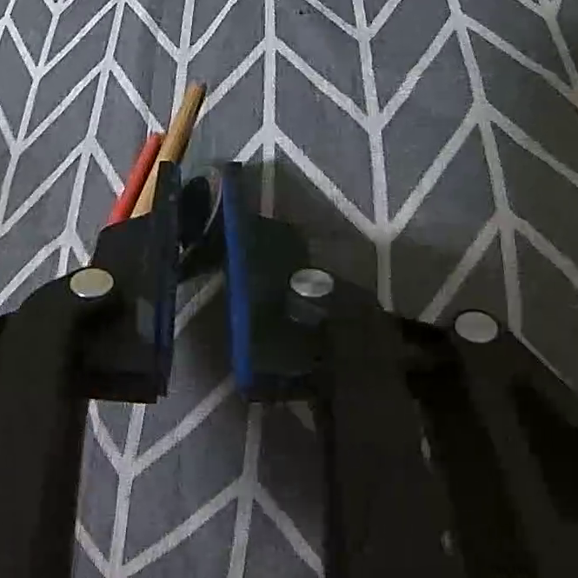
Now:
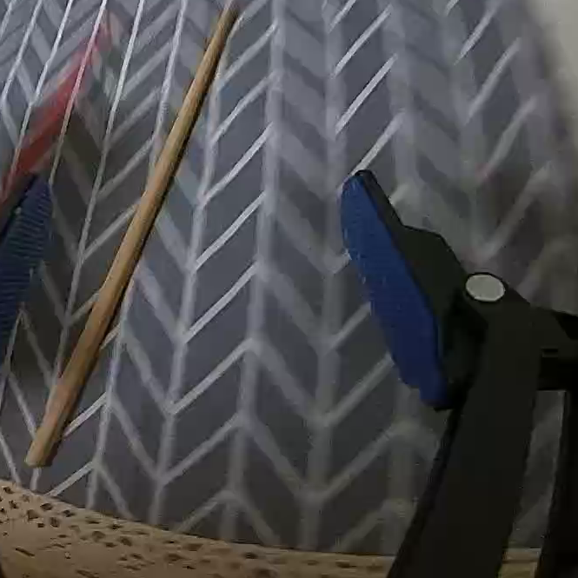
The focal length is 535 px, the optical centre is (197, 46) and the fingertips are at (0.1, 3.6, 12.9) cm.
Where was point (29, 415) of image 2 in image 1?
out of view
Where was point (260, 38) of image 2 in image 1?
[245, 128]
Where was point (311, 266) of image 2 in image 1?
out of view
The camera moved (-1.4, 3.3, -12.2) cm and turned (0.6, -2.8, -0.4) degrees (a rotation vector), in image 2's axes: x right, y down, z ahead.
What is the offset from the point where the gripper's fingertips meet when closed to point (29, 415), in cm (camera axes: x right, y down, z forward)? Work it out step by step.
Same point in image 1: out of view, so can't triangulate
Depth by eye ≈ 17.7 cm
Right of the camera ≈ -7.1 cm
Down from the camera ≈ 15.5 cm
Offset = (right, down, depth) - fingertips = (-7.1, 15.5, 17.7) - (0.1, 3.6, 12.9) = (-7.2, 11.9, 4.8) cm
Between the fingers? no
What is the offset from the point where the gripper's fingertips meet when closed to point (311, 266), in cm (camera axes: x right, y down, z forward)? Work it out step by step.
Same point in image 1: out of view, so can't triangulate
Depth by eye ≈ 18.2 cm
Right of the camera ≈ 4.2 cm
Down from the camera ≈ 8.1 cm
Offset = (right, down, depth) - fingertips = (4.2, 8.1, 18.2) - (0.1, 3.6, 12.9) = (4.1, 4.5, 5.3) cm
Between the fingers? no
